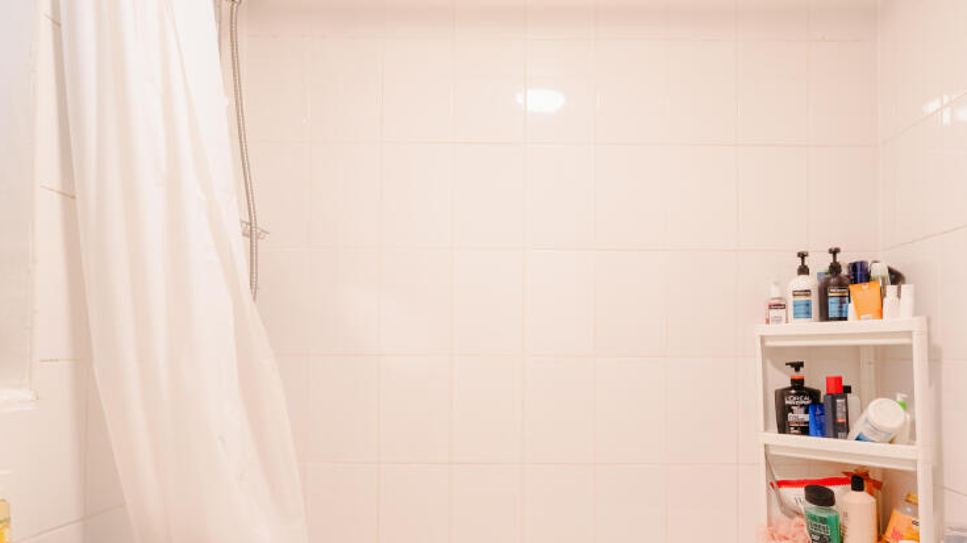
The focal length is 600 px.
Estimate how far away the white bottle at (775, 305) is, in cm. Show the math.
Endpoints: (776, 284), (776, 326)
Actual size ≈ 11.5 cm
Size in the image = 326 - 284 = 42 px
Distance = focal length * actual size / size in the image = 600 * 11.5 / 42 = 164.3 cm
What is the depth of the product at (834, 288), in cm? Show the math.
Endpoints: (832, 247), (835, 321)
Actual size ≈ 19.8 cm
Size in the image = sqrt((835 - 832)^2 + (321 - 247)^2) = 74 px
Distance = focal length * actual size / size in the image = 600 * 19.8 / 74 = 160.5 cm
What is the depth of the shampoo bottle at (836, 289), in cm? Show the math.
Endpoints: (833, 247), (835, 321)
Actual size ≈ 19.7 cm
Size in the image = sqrt((835 - 833)^2 + (321 - 247)^2) = 74 px
Distance = focal length * actual size / size in the image = 600 * 19.7 / 74 = 159.7 cm
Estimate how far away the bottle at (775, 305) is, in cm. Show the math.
Endpoints: (776, 284), (776, 326)
Actual size ≈ 11.5 cm
Size in the image = 326 - 284 = 42 px
Distance = focal length * actual size / size in the image = 600 * 11.5 / 42 = 164.3 cm
